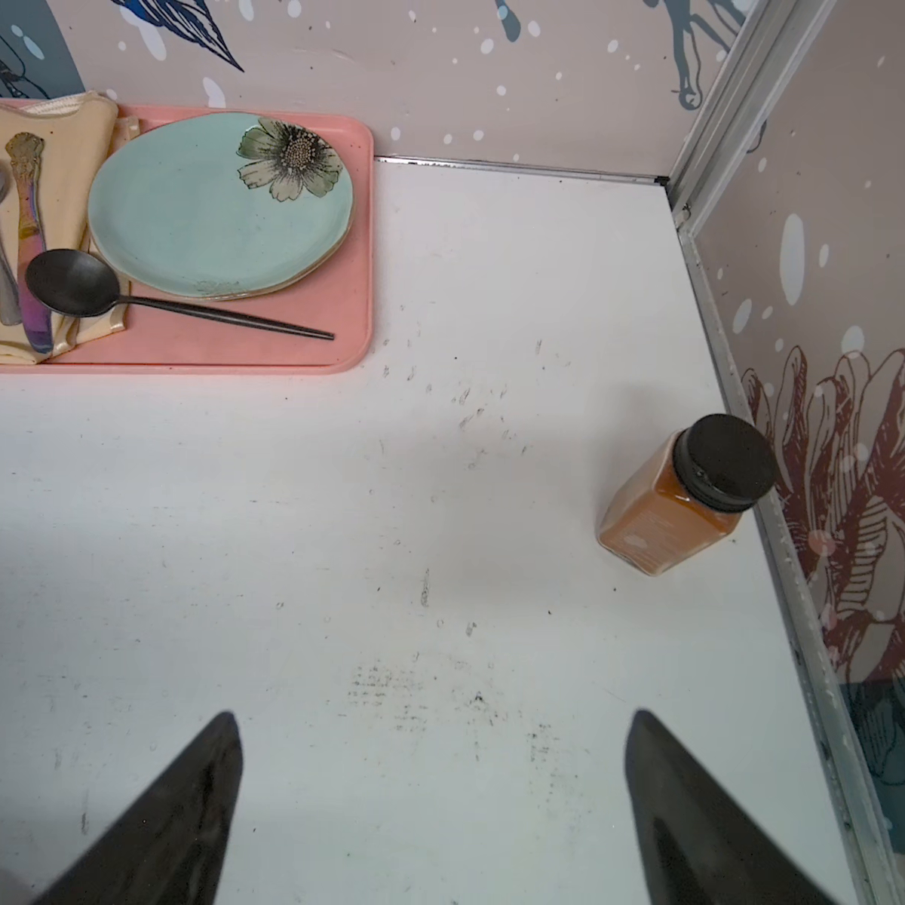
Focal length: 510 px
the orange bottle at (671, 501) forward separation from the jaw tips along the gripper's axis:
0.150m.
sideways move to the orange bottle at (671, 501):
0.113m to the right.
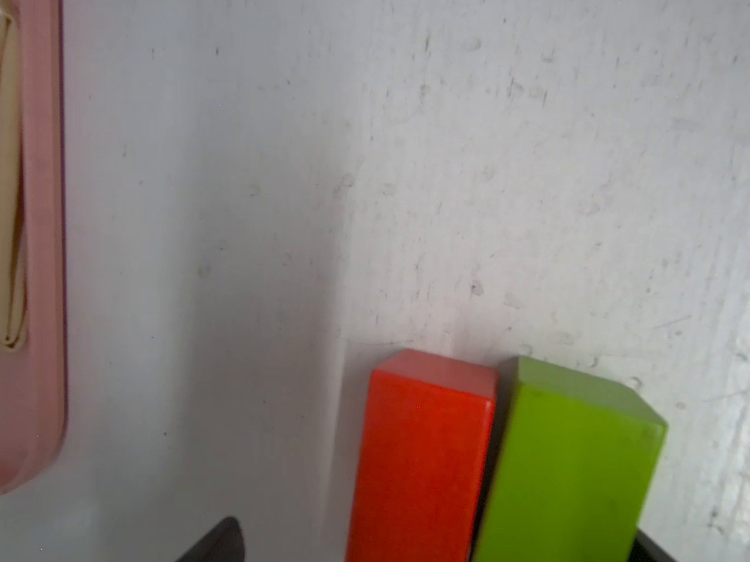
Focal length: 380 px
sideways move to the green brick at (560, 512):
0.029m to the right.
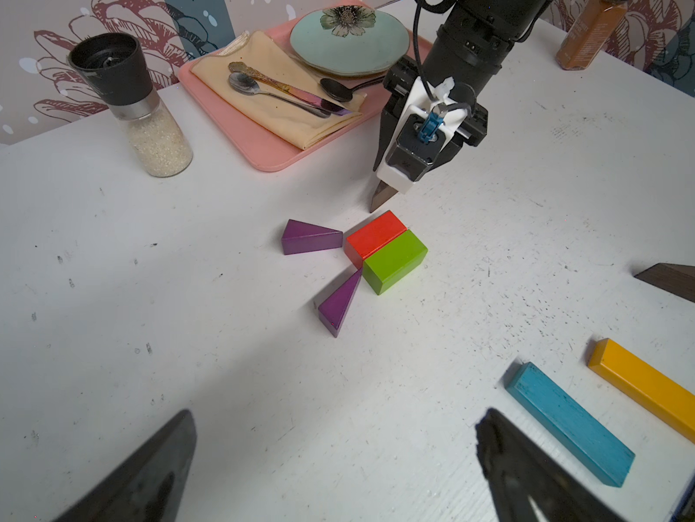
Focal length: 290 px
sideways move to the green brick at (394, 261):
0.058m to the right.
